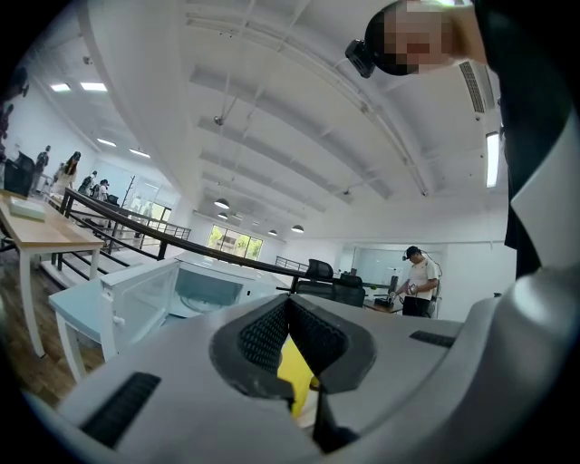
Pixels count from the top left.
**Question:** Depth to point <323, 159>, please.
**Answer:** 10.8 ft

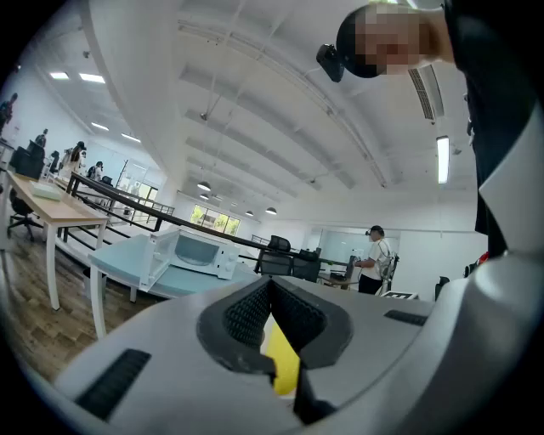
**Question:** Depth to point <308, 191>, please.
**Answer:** 18.3 ft

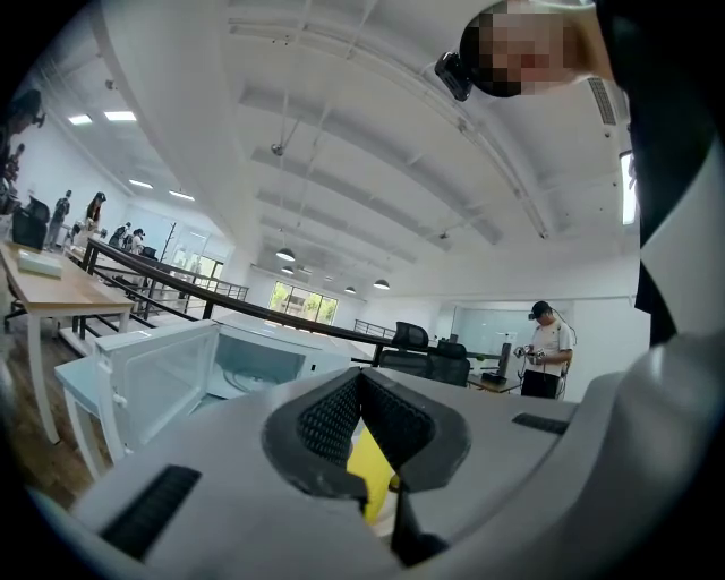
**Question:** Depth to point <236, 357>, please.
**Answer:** 1.8 ft

